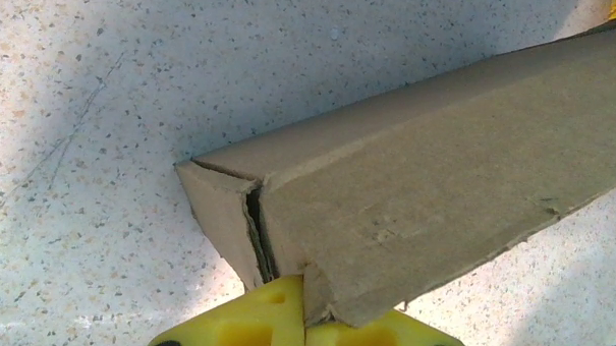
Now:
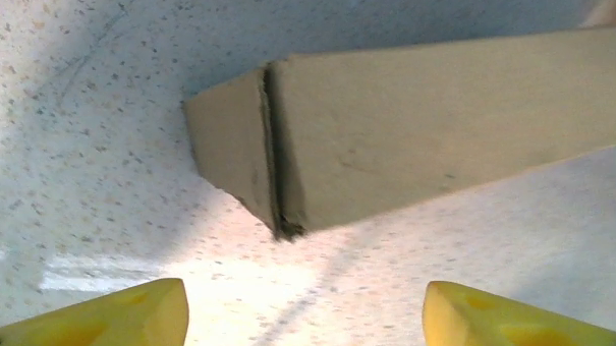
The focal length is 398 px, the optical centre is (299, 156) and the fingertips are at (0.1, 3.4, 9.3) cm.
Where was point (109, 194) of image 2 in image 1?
[114, 269]
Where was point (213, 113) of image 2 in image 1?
[207, 202]
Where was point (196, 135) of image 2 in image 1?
[193, 201]
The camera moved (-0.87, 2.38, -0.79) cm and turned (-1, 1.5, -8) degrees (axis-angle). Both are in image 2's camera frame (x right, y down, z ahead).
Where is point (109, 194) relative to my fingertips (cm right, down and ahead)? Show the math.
In image 1: (114, 269)
Lens distortion: small
With the camera's turn undone = (114, 269) rotated by (1, -1.5, 8) degrees = (88, 235)
Shift in y = 235 - 194 = 41 px
Pixels from centre = 235 - 156 = 79 px
Depth = (focal length * move down - pixels from centre * move ahead) / shift = (398 * 2.38 - 79 * (-0.79)) / 41 = (947.24 - (-62.41)) / 41 = 1009.65 / 41 = 24.6 cm
Right of the camera = (x - centre x) * depth / focal length = (109 - 299) * 24.6 / 398 = -11.7 cm
Down from the camera = (y - centre y) * depth / focal length = (194 - 156) * 24.6 / 398 = 2.3 cm
Offset = (right, down, depth) - fingertips = (-11.7, 2.3, 24.6) - (0.1, 3.4, 9.3) = (-11.8, -1.1, 15.3) cm
Would the fingertips close on that exact spot? no
